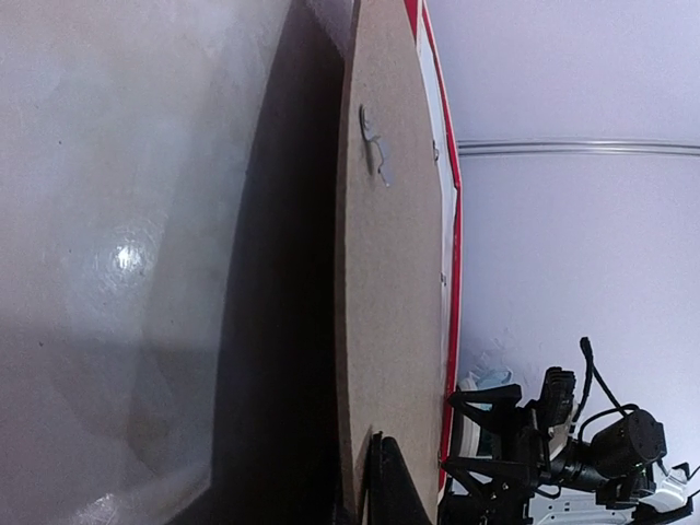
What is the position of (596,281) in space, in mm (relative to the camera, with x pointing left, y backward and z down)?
(-557, -756, 42)

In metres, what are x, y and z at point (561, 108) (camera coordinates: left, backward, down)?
(-0.453, -0.702, -0.333)

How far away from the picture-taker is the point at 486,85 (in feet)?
2.23

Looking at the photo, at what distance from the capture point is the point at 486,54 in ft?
1.94

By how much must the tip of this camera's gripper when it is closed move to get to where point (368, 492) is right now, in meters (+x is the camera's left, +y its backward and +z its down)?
(-0.002, 0.020, 0.000)

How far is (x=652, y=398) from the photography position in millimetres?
653

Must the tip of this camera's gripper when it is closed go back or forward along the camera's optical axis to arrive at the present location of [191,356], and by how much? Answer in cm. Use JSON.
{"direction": "back", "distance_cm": 2.0}

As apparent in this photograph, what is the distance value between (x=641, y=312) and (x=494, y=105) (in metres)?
0.57

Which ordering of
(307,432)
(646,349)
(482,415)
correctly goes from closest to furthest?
(307,432) < (482,415) < (646,349)

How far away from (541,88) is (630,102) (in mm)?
213

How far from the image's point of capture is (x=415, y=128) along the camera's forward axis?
0.19 metres

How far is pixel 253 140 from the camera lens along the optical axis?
94 mm

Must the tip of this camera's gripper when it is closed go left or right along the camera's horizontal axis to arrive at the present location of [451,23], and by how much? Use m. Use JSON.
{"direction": "right", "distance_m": 0.162}

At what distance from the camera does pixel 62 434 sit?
44 mm

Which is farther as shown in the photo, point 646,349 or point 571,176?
point 571,176

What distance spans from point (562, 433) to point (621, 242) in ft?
2.15

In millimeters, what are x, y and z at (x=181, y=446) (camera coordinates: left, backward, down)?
(35, -69, 38)

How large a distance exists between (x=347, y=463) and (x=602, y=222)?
3.054 feet

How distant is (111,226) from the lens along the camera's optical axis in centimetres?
5.6

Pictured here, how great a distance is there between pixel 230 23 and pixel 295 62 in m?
0.04

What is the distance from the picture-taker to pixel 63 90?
4.4cm

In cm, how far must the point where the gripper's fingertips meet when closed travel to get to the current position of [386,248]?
6.2

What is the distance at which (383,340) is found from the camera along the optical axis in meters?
0.11

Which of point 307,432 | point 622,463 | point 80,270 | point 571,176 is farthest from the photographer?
point 571,176

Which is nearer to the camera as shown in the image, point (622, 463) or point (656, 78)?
point (622, 463)

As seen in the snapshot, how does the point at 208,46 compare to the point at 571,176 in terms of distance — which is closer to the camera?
the point at 208,46
